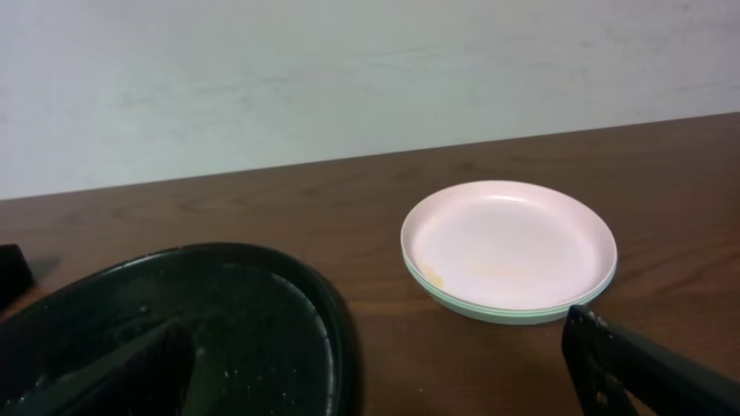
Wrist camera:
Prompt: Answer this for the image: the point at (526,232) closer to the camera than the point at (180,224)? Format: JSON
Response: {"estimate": true}

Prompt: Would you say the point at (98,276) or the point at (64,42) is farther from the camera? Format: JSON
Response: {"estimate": "point at (64,42)"}

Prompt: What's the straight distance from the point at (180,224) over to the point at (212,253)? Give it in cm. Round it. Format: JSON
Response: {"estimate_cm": 14}

